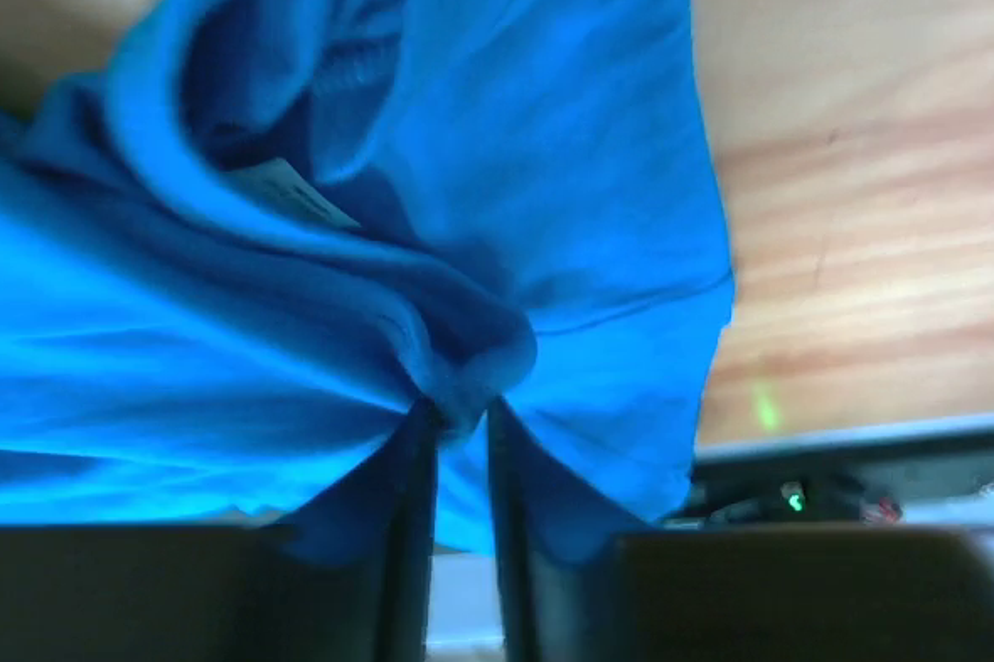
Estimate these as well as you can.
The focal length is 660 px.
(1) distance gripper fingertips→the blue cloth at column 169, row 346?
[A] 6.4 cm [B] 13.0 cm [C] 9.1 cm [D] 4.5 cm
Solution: [A]
